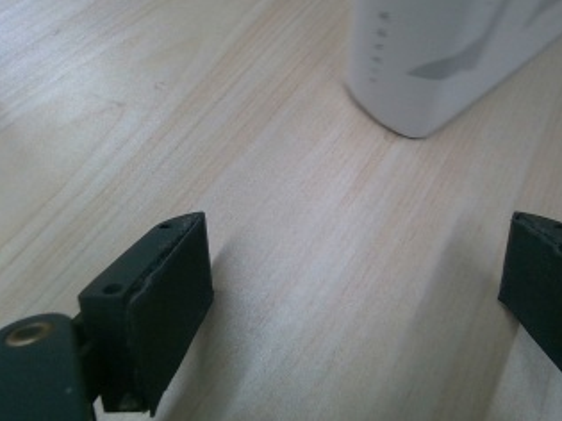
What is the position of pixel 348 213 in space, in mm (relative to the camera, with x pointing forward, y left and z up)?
(112, -20, -1)

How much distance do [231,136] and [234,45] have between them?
0.046 meters

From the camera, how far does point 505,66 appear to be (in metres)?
0.128

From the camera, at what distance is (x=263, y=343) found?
0.317 feet

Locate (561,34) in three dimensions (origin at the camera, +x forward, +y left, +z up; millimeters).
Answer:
(145, -113, 71)

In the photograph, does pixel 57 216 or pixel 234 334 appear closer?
pixel 234 334

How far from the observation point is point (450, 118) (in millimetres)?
125

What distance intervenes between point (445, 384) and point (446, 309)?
18 mm

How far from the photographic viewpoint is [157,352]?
0.218 ft

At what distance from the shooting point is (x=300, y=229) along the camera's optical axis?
0.365ft

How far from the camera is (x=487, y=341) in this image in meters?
0.092

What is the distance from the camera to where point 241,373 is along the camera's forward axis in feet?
0.307

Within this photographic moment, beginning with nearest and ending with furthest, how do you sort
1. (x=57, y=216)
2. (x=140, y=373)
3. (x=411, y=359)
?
(x=140, y=373) < (x=411, y=359) < (x=57, y=216)

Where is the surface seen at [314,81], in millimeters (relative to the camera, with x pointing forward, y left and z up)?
(140, -12, 47)

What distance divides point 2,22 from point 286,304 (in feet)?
0.542

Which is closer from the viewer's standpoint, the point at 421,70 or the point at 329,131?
the point at 421,70

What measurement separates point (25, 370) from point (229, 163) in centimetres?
8.1

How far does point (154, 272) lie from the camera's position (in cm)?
6.8

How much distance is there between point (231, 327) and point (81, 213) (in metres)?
0.058

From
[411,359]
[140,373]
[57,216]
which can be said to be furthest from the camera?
[57,216]

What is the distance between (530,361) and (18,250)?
0.138 m

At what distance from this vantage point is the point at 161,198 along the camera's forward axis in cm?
12.0

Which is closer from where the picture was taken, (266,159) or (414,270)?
(414,270)
